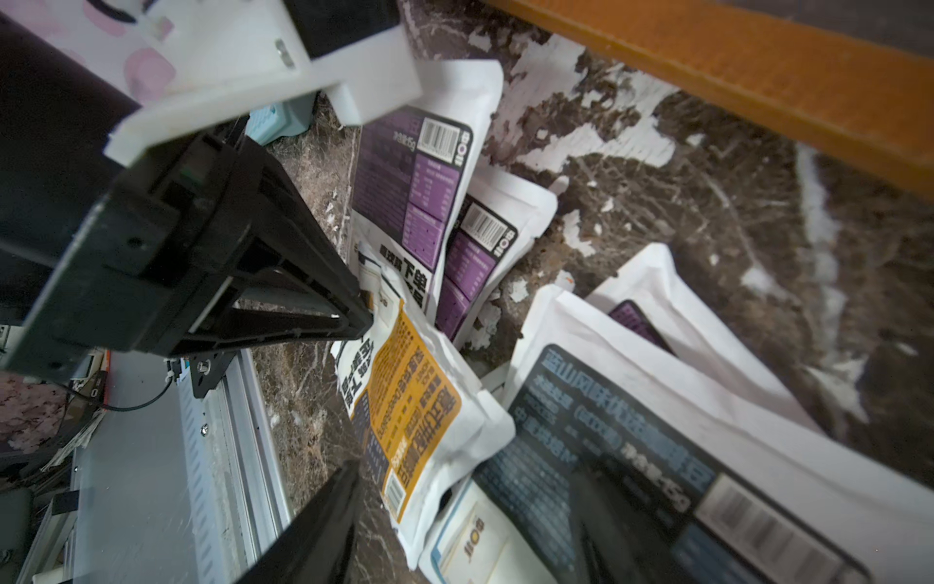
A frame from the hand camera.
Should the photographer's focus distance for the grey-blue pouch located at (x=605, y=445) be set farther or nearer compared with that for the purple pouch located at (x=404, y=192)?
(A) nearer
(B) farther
(A)
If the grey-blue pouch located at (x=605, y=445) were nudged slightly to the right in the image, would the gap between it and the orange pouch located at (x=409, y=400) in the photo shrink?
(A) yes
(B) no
(B)
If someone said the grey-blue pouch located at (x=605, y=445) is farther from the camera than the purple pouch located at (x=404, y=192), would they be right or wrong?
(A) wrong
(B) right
(A)
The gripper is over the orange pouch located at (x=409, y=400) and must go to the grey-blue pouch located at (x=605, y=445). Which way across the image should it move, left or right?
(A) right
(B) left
(A)
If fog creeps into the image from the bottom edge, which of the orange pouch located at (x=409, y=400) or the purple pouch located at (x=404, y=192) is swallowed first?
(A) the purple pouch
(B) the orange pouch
(B)
